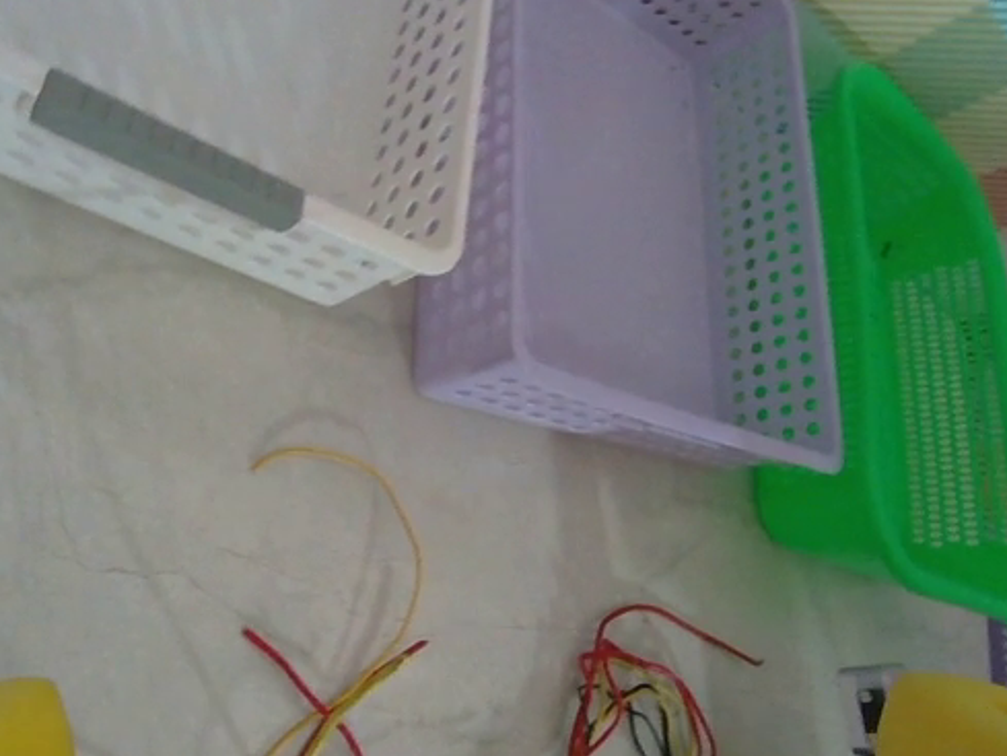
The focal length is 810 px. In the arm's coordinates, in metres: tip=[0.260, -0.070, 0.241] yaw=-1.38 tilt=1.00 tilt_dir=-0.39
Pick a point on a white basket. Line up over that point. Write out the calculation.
White basket: at (309, 44)
Spot straight below the gripper: (14, 697)
Offset right in the image ~ 0.077 m
Offset up in the image ~ 0.289 m
Image right, in the arm's axes = (cos(yaw), sin(yaw)) = (cos(-1.38), sin(-1.38)) = (0.190, -0.982)
Image up, in the arm's axes = (-sin(yaw), cos(yaw)) = (0.982, 0.190)
Move = offset right * image right + offset up * image up = 0.077 * (0.190, -0.982) + 0.289 * (0.982, 0.190) = (0.298, -0.021) m
Goal = tip + move = (0.260, -0.070) + (0.298, -0.021) = (0.558, -0.091) m
Distance to move = sqrt(0.298**2 + (-0.021)**2) = 0.299 m
Lined up already (within 0.02 m)? 0.299 >= 0.02, so no
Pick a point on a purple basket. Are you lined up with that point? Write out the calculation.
Purple basket: at (631, 297)
Spot straight below the gripper: (14, 697)
Offset right in the image ~ 0.302 m
Offset up in the image ~ 0.227 m
Image right, in the arm's axes = (cos(yaw), sin(yaw)) = (cos(-1.38), sin(-1.38)) = (0.190, -0.982)
Image up, in the arm's axes = (-sin(yaw), cos(yaw)) = (0.982, 0.190)
Move = offset right * image right + offset up * image up = 0.302 * (0.190, -0.982) + 0.227 * (0.982, 0.190) = (0.280, -0.253) m
Goal = tip + move = (0.260, -0.070) + (0.280, -0.253) = (0.540, -0.323) m
Distance to move = sqrt(0.280**2 + (-0.253)**2) = 0.377 m
Lined up (within 0.02 m)? 0.377 >= 0.02, so no
